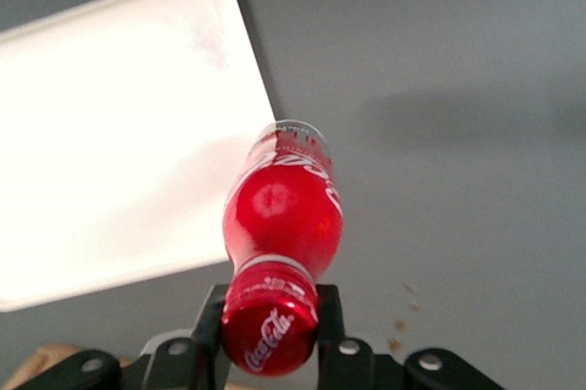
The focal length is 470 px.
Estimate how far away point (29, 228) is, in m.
0.483
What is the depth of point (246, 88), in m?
0.427
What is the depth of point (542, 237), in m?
0.459
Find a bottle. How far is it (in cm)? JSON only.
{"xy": [282, 224], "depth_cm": 16.7}
